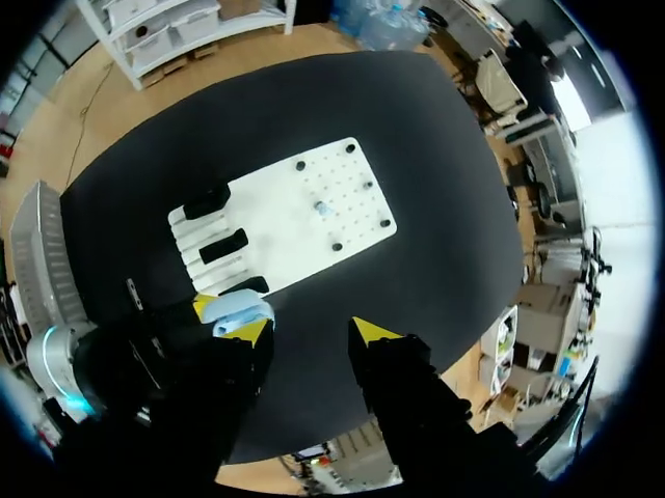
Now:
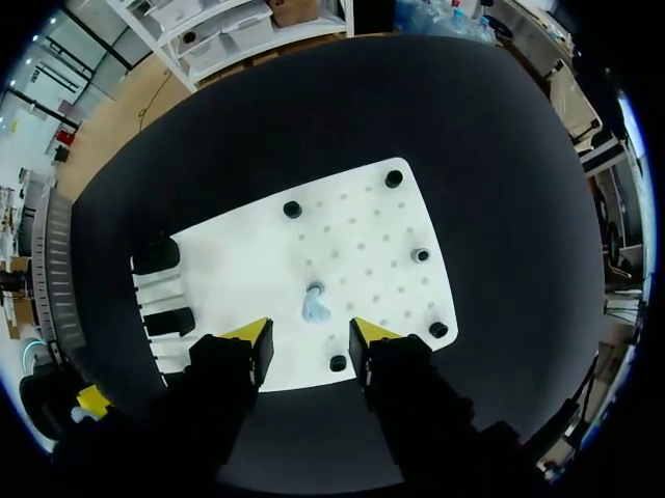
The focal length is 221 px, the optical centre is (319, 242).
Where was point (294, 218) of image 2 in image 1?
[301, 170]
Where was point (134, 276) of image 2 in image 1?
[176, 226]
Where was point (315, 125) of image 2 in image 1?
[303, 119]
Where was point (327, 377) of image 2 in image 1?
[331, 257]
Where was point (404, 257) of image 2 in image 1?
[360, 187]
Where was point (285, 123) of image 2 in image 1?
[284, 118]
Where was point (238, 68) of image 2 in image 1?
[181, 62]
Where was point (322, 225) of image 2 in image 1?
[317, 173]
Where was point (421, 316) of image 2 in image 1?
[374, 217]
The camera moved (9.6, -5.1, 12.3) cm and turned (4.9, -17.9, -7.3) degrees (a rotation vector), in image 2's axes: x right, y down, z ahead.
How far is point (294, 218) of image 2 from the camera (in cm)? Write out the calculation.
Match in image 1: (301, 170)
Lens distortion: small
Without the rotation = (301, 170) rotated by (-4.9, 17.9, 7.3) degrees = (379, 191)
Shift in x = 379 - 294 = 85 px
Pixels from centre = 379 - 319 = 60 px
Depth = (focal length · move right - pixels from centre · move ahead) / shift = (221 · 9.6 - 60 · 12.3) / 85 = (2121.6 - 738) / 85 = 1383.6 / 85 = 16.3 cm
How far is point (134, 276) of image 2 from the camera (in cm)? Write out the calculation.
Match in image 1: (176, 226)
Lens distortion: too large to triangulate
Depth ≈ 17.7 cm
